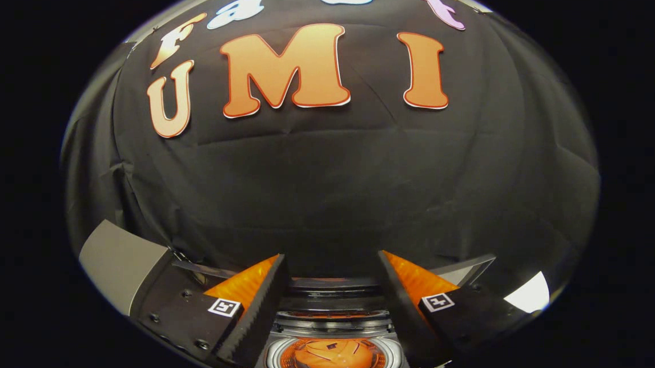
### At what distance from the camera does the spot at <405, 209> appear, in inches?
About 24.6 in.

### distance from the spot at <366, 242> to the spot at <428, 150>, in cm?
About 45.9 cm.

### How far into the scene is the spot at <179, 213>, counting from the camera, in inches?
About 25.5 in.

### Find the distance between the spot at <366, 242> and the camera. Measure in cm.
About 69.0 cm.

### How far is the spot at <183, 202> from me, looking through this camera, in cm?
About 61.5 cm.

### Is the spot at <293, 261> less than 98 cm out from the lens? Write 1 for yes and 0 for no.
1

